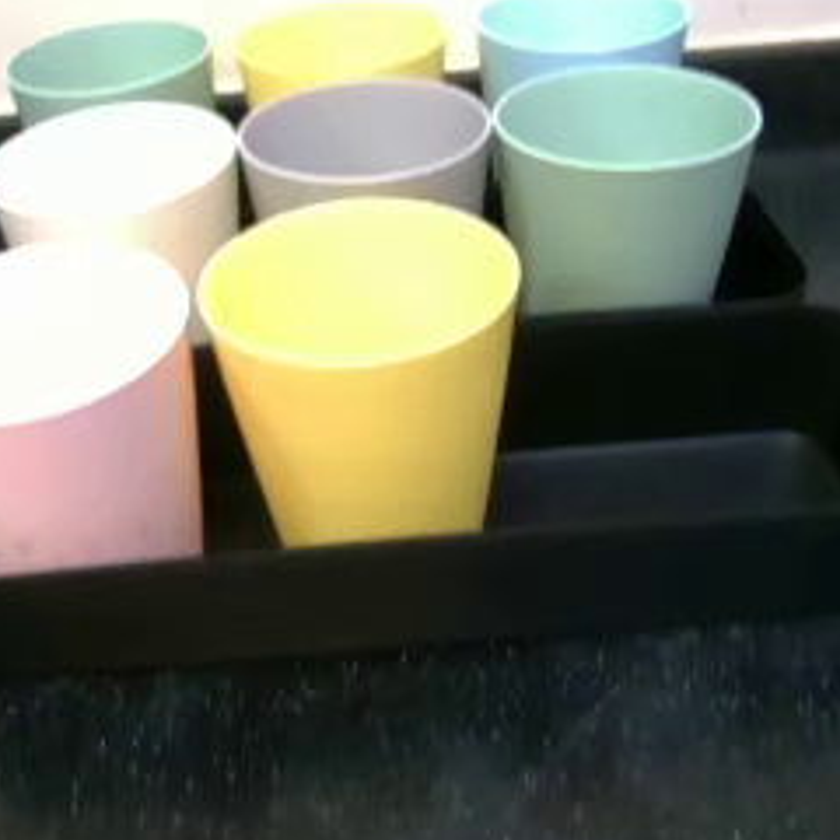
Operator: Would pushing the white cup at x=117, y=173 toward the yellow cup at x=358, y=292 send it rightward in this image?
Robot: yes
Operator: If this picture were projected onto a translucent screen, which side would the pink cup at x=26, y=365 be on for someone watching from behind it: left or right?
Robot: right
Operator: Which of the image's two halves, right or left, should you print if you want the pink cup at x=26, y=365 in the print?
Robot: left
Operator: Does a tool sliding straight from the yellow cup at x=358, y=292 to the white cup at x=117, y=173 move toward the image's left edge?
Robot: yes
